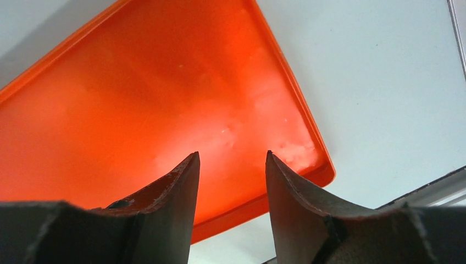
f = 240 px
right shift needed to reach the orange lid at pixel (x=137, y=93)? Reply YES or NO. NO
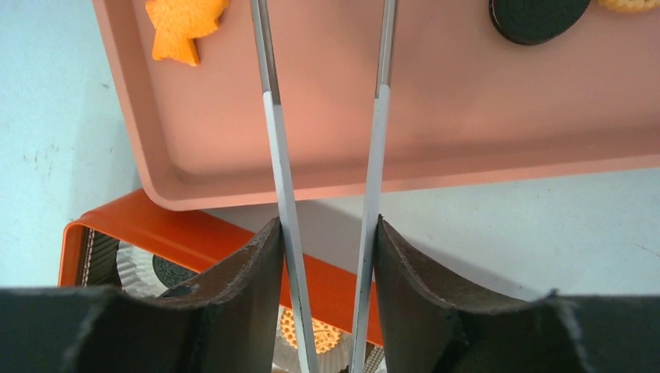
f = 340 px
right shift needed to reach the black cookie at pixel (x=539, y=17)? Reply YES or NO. YES
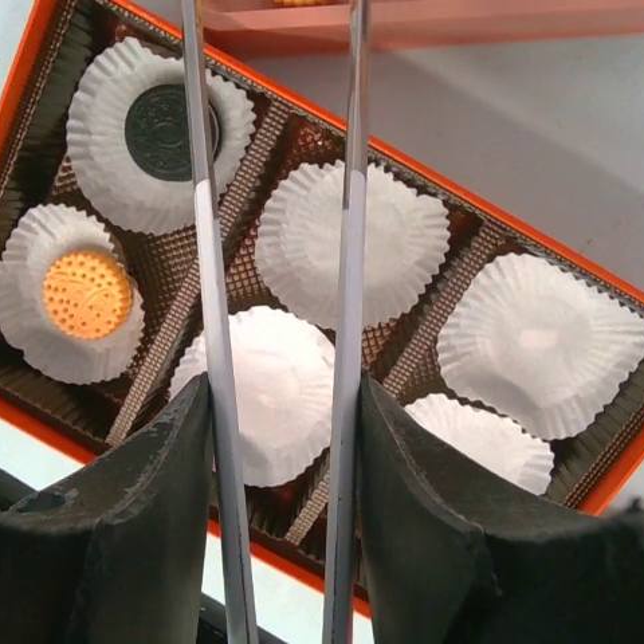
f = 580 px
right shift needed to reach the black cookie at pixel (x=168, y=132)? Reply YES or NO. NO
